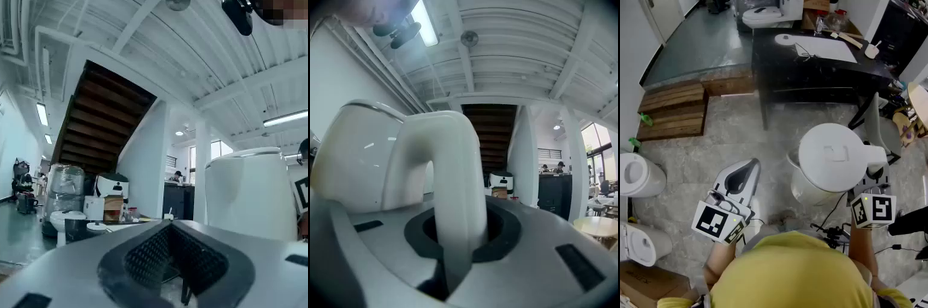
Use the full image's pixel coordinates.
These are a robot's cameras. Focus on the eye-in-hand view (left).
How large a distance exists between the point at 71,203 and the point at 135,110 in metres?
1.881

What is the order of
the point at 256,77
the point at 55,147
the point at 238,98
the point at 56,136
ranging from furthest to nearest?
the point at 56,136 > the point at 55,147 > the point at 238,98 > the point at 256,77

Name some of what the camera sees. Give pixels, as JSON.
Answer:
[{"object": "kettle", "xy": [252, 191]}]

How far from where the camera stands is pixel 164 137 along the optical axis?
2.026m

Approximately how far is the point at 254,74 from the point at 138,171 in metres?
2.581

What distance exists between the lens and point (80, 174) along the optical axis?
6.423ft

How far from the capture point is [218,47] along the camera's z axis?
1266mm

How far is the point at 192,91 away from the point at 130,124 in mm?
1362

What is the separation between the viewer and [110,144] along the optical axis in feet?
9.432

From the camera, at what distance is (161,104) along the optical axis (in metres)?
2.312

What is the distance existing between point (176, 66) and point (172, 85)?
318mm

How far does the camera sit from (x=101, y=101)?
2168 millimetres

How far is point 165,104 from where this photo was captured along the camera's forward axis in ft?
7.223

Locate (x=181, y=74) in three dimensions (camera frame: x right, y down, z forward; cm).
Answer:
(39.5, -121.3, 174.3)

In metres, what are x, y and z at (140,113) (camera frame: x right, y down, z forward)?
(-0.261, -0.775, 2.423)

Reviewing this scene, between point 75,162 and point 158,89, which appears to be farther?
point 75,162

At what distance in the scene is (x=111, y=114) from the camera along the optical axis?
2.299m

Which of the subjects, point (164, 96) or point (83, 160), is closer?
point (164, 96)
